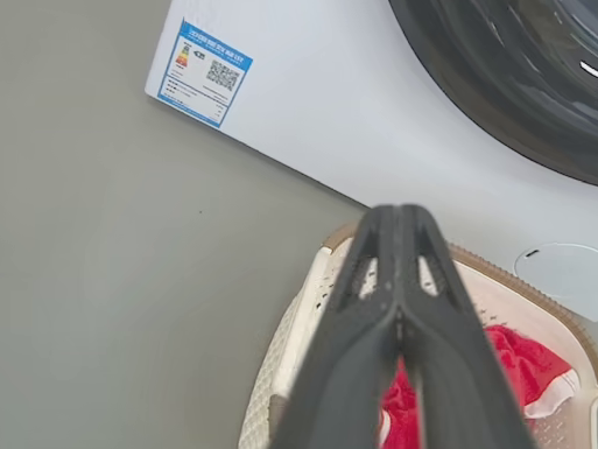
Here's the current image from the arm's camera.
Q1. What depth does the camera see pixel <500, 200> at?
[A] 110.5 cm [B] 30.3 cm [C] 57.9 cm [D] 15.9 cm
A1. C

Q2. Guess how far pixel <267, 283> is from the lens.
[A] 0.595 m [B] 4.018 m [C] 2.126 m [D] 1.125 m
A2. A

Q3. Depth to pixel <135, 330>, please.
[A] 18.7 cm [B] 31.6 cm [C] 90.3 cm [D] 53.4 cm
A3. D

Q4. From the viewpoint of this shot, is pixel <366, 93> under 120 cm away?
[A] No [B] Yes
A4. B

